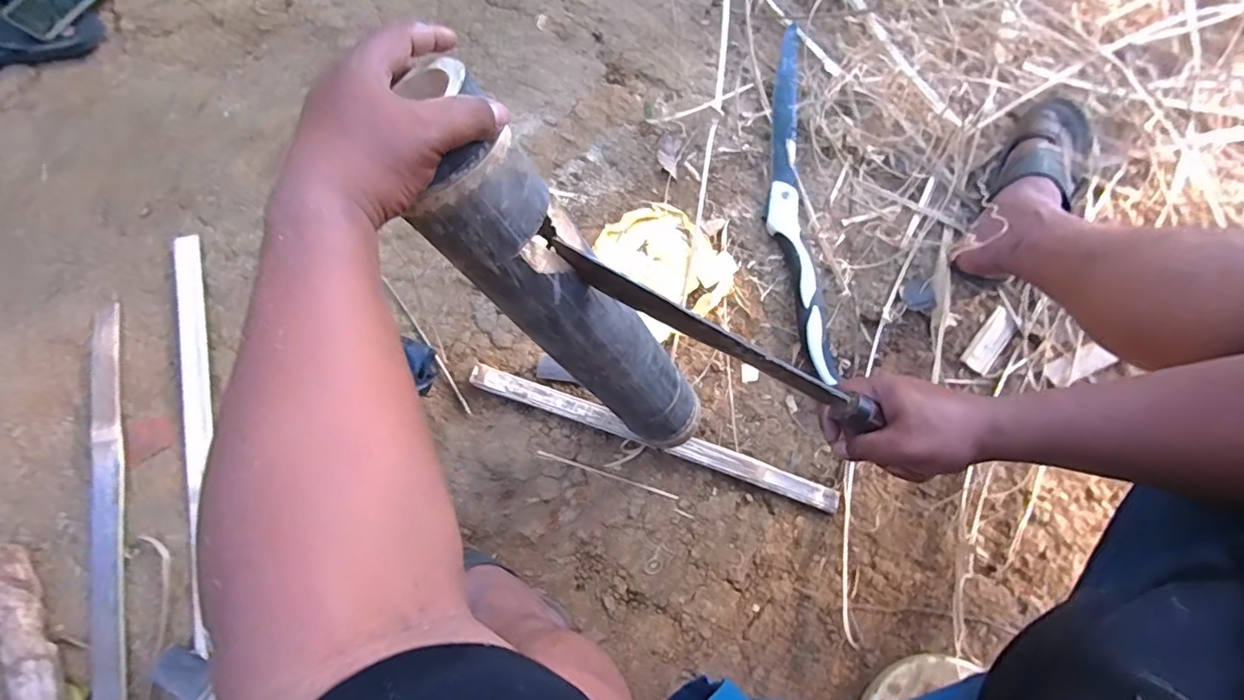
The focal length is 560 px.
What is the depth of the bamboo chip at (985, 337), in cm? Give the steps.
Edge pixels: (1009, 313), (970, 370)
Real size: about 9.1 cm
Apparent size = sqrt((1009 - 970)^2 + (370 - 313)^2) = 69 px
Distance = focal length * real size / apparent size = 560 * 9.1 / 69 = 73.9 cm
